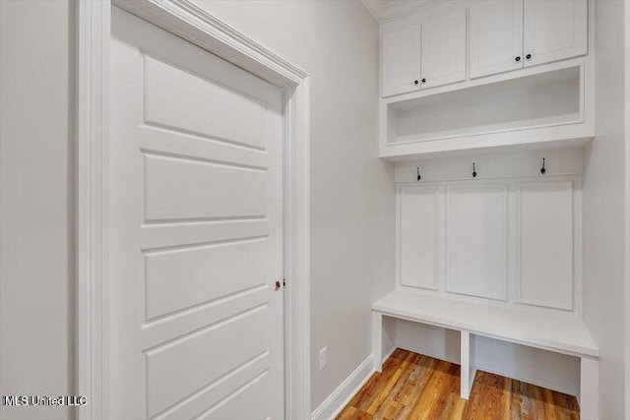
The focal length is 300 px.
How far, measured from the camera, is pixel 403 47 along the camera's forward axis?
7.71 feet

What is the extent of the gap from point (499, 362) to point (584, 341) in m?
0.72

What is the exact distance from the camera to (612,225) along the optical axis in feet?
4.70

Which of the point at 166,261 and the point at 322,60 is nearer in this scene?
the point at 166,261

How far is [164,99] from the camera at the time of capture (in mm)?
1097

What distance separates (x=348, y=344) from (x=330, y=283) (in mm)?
534

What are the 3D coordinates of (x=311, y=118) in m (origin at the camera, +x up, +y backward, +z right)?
(0.52, -1.70, -0.02)

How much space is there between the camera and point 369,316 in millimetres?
2344

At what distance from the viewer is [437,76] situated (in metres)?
2.21

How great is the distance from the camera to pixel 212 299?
127 centimetres

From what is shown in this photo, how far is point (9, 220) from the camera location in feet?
2.32

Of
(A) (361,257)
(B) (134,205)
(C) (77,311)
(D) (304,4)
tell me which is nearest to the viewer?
(C) (77,311)

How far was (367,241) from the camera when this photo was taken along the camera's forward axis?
7.59 ft

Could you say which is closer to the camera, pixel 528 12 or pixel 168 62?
pixel 168 62

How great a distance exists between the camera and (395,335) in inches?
109

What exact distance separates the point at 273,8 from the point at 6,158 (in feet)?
4.10

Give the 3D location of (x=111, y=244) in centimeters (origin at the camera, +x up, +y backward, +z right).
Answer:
(-11, -95, -64)

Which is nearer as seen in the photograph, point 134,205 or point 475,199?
point 134,205

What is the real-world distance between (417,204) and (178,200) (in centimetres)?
209

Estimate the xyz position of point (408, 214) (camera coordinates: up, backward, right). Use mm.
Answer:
(-44, -2709, 839)

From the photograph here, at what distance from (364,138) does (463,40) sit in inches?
37.4

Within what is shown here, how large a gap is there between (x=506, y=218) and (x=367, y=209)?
3.51ft

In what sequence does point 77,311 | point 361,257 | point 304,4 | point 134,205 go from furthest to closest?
point 361,257, point 304,4, point 134,205, point 77,311
